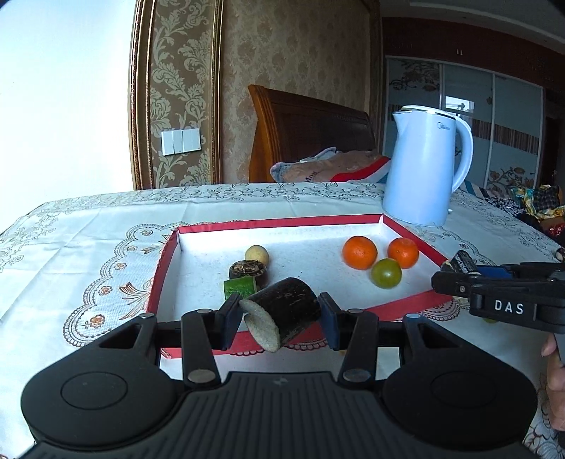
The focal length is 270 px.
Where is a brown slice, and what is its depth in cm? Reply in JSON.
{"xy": [248, 269], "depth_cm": 26.6}
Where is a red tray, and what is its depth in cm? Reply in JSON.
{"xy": [166, 261], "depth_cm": 26.7}
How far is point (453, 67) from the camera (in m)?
2.416
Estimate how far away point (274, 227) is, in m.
0.361
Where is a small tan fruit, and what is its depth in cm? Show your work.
Pixel: (256, 254)
Endpoints: (246, 250), (269, 259)
Span in the image = √((269 - 246)² + (259 - 250)²) = 25 px
True span ≈ 2.8 cm
Depth = focal length × true span / span in the image = 270 × 2.8 / 25 = 30.2 cm
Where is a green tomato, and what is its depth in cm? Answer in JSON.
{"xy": [386, 272], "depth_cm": 26.4}
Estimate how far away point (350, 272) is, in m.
0.306
